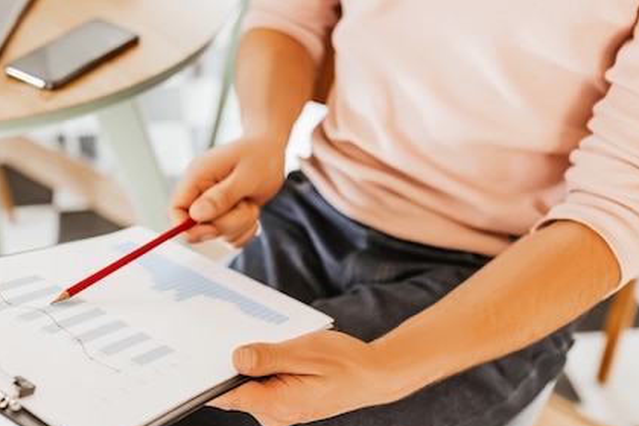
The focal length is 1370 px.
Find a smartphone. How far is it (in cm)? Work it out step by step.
Position in the image: (72, 54)
Edges: (12, 76), (131, 31)
Apparent span = sqrt((131 - 12)^2 + (76 - 31)^2) = 127 px
Physical span: about 12.0 cm
Distance = focal length * physical span / apparent span = 1370 * 12.0 / 127 = 129.4 cm
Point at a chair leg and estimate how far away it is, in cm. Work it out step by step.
Position in the image: (616, 324)
Edges: (600, 382), (633, 279)
Apparent span = sqrt((633 - 600)^2 + (382 - 279)^2) = 108 px
Physical span: about 13.5 cm
Distance = focal length * physical span / apparent span = 1370 * 13.5 / 108 = 171.2 cm
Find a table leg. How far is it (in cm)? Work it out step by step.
Position in the image: (137, 162)
Edges: (116, 104), (162, 230)
Apparent span = sqrt((162 - 116)^2 + (230 - 104)^2) = 134 px
Physical span: about 14.5 cm
Distance = focal length * physical span / apparent span = 1370 * 14.5 / 134 = 148.2 cm
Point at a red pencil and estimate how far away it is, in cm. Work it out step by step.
Position in the image: (123, 260)
Edges: (52, 302), (193, 221)
Apparent span = sqrt((193 - 52)^2 + (302 - 221)^2) = 163 px
Physical span: about 12.3 cm
Distance = focal length * physical span / apparent span = 1370 * 12.3 / 163 = 103.4 cm
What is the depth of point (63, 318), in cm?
101.5
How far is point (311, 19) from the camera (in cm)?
131.1
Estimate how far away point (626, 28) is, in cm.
109.1
